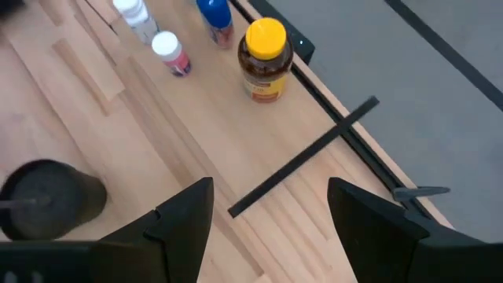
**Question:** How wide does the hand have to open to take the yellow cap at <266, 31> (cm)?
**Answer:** Approx. 4.8cm

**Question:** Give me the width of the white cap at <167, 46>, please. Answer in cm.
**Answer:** Approx. 4.3cm

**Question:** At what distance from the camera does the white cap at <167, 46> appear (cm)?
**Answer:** Approx. 36.5cm

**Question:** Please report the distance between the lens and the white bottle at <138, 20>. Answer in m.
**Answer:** Approx. 0.394m

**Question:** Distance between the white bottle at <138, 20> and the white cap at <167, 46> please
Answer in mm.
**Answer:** Approx. 80mm

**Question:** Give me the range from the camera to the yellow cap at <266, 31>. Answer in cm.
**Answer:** Approx. 29.9cm

